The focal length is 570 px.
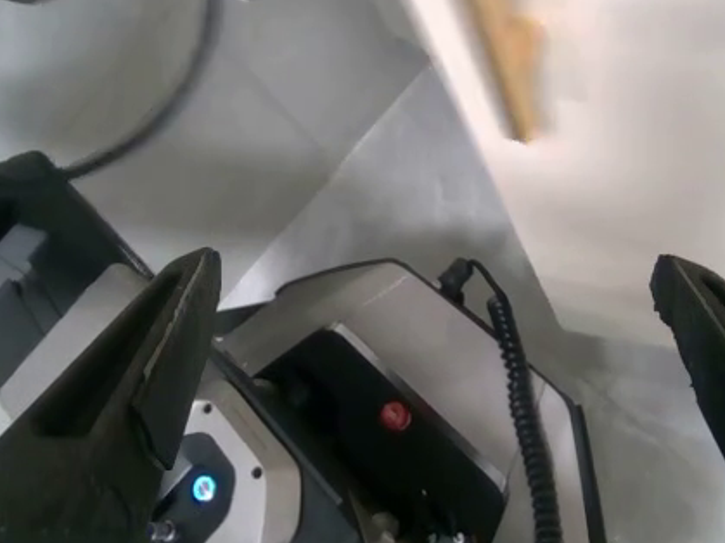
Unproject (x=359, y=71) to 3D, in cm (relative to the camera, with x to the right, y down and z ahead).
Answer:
(-0.4, -31.5, 90.3)

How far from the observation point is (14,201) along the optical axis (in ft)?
1.722

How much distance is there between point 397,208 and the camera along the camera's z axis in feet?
2.761

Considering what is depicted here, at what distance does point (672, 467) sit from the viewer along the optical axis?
577 millimetres

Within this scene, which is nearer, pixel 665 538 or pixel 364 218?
pixel 665 538

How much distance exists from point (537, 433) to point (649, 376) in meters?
0.207

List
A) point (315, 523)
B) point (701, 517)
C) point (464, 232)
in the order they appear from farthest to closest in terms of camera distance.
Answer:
point (464, 232), point (701, 517), point (315, 523)

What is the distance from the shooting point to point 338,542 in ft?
1.162

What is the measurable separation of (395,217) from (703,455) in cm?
49.4

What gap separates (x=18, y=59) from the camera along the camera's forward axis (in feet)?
2.069

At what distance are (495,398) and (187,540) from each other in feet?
1.010

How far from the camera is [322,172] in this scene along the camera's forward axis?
0.968 meters

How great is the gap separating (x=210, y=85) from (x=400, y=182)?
11.64 inches

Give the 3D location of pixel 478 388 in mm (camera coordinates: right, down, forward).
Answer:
(118, 119, 567)

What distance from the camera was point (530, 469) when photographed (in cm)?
49.3

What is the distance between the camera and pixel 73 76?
67.2 cm

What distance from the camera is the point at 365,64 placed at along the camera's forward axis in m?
0.900

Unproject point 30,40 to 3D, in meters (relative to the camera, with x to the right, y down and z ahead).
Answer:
(-0.351, -0.245, 0.626)

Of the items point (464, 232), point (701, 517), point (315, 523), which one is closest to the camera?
point (315, 523)

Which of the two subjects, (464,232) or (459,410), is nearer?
(459,410)

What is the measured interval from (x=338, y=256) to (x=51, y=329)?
0.448 meters

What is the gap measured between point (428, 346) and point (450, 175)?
12.46 inches
